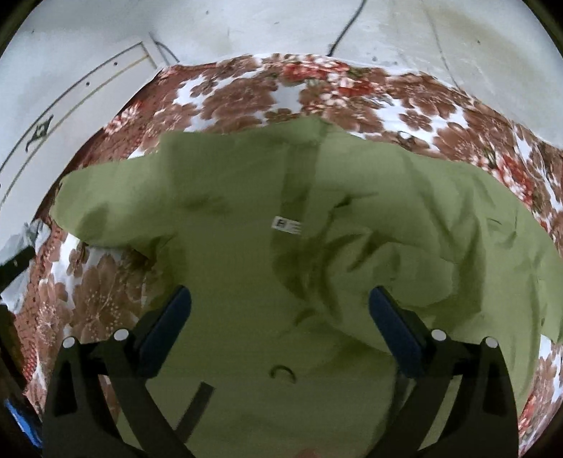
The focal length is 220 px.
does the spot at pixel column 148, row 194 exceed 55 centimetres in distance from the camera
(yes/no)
no

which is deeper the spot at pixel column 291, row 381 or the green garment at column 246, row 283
the green garment at column 246, row 283

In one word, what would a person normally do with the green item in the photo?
Wear

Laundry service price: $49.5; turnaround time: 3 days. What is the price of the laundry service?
$49.5

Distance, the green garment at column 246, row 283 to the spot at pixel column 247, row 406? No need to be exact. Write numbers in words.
fifteen centimetres

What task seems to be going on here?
The robot seems to be handling or folding a piece of clothing.

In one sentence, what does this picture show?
A wrinkled green long-sleeved garment lies spread out on a brown and white floral cloth, with two black gripper jaws reaching over it.

